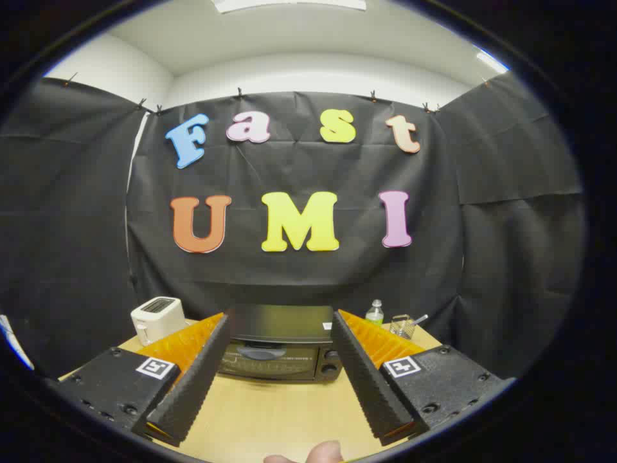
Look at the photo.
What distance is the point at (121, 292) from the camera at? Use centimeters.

67.3 cm

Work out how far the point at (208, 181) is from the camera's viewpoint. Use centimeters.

88.6 cm

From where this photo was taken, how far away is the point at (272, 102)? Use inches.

36.9 in

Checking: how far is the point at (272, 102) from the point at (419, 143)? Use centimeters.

87.4 cm

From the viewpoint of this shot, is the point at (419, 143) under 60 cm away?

no

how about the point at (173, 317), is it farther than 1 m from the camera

no

